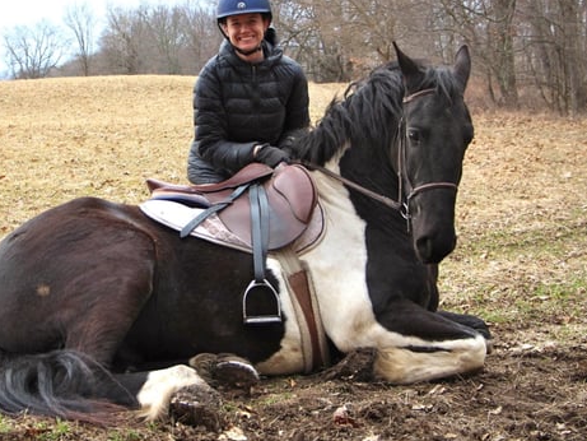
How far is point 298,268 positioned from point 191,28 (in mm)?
34739

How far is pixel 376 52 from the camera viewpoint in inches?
669

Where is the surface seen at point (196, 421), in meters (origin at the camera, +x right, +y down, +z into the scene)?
(-0.46, 0.96, 3.78)

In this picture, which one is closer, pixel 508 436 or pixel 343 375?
pixel 508 436

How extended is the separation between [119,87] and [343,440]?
33.8 m

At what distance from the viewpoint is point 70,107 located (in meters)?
30.1

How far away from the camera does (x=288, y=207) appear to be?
184 inches

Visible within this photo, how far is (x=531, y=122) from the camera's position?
21.7 m

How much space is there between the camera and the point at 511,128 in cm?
2146

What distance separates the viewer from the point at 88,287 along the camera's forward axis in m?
4.26

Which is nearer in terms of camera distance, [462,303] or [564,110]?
[462,303]

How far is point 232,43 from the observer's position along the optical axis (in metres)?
5.10

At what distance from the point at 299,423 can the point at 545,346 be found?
7.27 feet

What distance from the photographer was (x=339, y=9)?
16.7 meters

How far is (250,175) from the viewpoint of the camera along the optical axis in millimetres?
4838

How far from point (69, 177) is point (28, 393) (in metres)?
12.1

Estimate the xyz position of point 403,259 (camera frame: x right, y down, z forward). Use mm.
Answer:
(628, 223, 4668)

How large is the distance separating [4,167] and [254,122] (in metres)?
12.9

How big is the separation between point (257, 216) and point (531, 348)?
206 centimetres

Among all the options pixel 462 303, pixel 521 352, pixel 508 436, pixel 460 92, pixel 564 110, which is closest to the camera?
pixel 508 436

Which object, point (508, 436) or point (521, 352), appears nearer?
point (508, 436)

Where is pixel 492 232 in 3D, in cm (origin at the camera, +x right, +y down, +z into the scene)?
(260, 15, 1071)

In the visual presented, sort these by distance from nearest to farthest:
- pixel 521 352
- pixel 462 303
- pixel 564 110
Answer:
pixel 521 352 < pixel 462 303 < pixel 564 110
